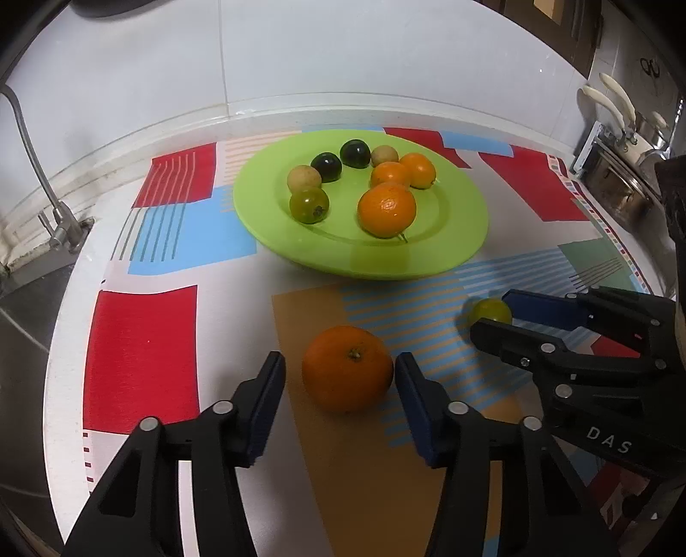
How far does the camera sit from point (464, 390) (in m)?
0.129

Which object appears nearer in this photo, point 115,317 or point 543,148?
point 115,317

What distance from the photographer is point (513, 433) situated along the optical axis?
0.061 meters

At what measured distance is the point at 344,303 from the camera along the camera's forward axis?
6.22 inches

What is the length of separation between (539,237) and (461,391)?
0.206m

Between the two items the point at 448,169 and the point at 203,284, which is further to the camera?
the point at 448,169

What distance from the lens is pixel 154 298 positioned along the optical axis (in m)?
0.147

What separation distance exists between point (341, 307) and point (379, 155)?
161 mm

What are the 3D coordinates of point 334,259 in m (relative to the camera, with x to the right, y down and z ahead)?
(-0.003, -0.019, 0.156)

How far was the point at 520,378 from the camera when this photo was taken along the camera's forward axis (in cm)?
13.3

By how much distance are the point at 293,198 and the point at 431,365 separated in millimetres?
142

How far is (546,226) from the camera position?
23.5cm

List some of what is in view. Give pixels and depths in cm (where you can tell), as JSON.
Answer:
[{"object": "white tiled wall", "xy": [343, 56]}, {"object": "green fruit", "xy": [490, 312], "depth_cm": 13.5}, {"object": "green plate", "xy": [455, 240], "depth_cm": 17.7}, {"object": "loose orange", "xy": [347, 367], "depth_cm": 10.3}]

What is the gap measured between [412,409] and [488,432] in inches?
1.17

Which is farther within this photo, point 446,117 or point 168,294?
point 446,117

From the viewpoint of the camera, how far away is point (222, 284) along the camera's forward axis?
0.526ft

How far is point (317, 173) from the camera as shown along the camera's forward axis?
0.665 ft

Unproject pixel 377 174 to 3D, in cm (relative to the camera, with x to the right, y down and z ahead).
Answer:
(3.1, -9.5, 19.8)
